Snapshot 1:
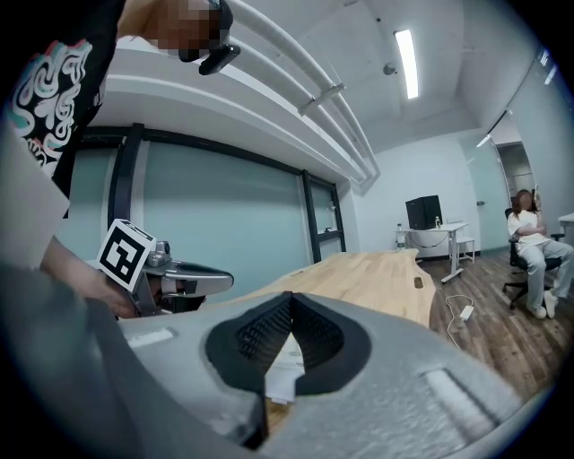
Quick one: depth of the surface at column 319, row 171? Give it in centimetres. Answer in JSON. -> {"estimate_cm": 178.1}
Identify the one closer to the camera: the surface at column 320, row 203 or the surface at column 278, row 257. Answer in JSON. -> {"estimate": "surface at column 278, row 257"}
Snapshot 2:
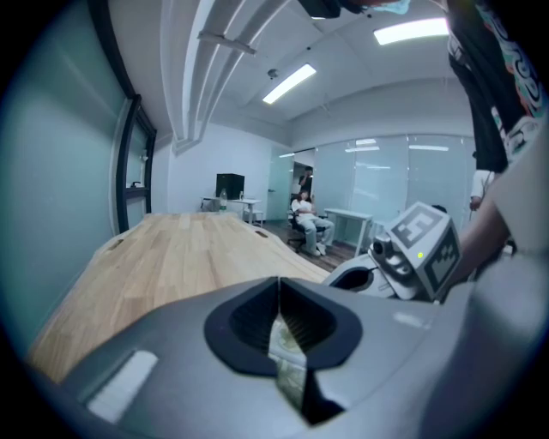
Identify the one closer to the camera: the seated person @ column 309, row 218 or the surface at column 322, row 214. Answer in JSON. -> {"estimate": "seated person @ column 309, row 218"}
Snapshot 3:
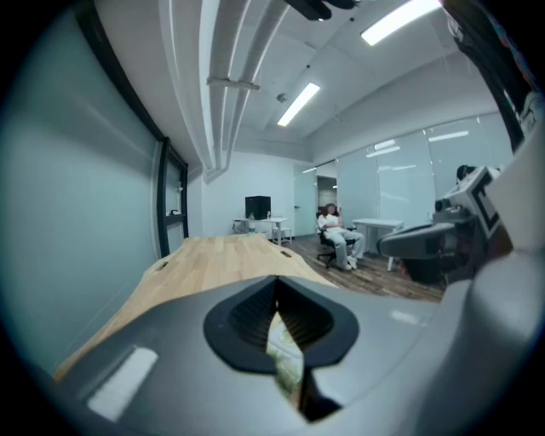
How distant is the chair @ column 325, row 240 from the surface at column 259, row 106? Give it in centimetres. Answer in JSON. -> {"estimate_cm": 328.2}
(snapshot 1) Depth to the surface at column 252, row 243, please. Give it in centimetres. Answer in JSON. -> {"estimate_cm": 113.4}
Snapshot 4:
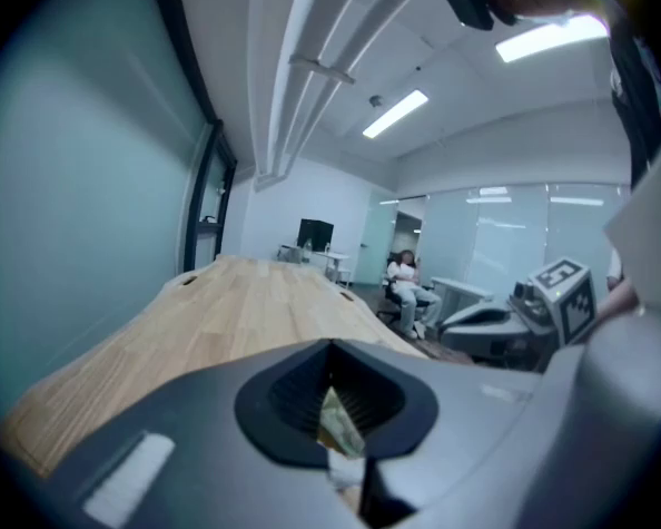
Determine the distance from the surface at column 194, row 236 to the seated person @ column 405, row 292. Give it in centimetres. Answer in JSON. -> {"estimate_cm": 237.2}
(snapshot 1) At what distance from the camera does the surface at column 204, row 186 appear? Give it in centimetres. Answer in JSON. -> {"estimate_cm": 88.7}
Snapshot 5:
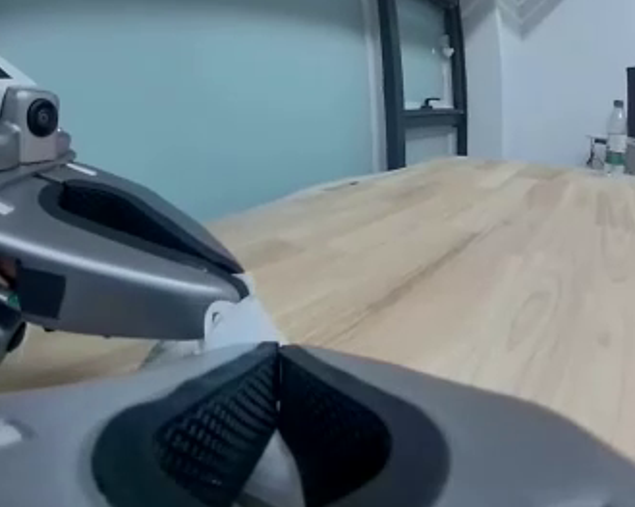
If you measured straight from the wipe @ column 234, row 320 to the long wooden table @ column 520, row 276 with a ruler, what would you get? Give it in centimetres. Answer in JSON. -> {"estimate_cm": 32.7}
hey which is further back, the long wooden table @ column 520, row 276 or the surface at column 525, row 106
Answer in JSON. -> {"estimate": "surface at column 525, row 106"}
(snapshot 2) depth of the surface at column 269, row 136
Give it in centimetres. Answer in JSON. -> {"estimate_cm": 357.1}
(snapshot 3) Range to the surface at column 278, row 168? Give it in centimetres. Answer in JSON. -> {"estimate_cm": 373.7}
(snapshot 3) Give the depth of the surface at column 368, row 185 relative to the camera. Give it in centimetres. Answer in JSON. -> {"estimate_cm": 254.0}
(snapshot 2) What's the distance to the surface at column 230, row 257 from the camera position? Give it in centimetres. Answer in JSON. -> {"estimate_cm": 41.8}
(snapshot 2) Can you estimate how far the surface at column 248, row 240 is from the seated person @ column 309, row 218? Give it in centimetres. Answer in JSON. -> {"estimate_cm": 186.7}
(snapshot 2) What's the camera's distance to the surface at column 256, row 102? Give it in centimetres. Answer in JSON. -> {"estimate_cm": 289.2}
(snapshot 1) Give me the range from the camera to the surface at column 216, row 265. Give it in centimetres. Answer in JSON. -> {"estimate_cm": 89.2}
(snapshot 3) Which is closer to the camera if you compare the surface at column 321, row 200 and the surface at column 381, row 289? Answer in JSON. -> {"estimate": "surface at column 381, row 289"}
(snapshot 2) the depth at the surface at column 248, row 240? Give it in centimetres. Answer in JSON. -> {"estimate_cm": 58.6}
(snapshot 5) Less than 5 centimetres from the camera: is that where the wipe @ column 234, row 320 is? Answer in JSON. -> {"estimate": false}
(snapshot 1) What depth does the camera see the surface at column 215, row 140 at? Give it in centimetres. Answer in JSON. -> {"estimate_cm": 87.5}
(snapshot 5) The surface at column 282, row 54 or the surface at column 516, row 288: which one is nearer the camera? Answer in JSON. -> {"estimate": "surface at column 516, row 288"}
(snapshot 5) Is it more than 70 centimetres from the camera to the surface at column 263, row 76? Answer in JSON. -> {"estimate": true}
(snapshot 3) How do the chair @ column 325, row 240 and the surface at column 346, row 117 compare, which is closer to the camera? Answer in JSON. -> {"estimate": "chair @ column 325, row 240"}
